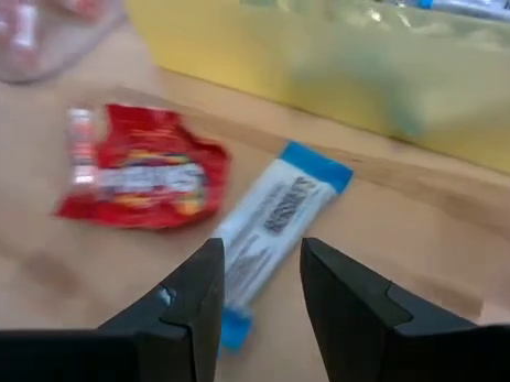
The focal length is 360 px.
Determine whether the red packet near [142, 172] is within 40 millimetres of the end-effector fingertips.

No.

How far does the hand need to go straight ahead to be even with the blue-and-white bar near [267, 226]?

The approach-axis offset between the TCP and the blue-and-white bar near [267, 226] is 1.4 inches.

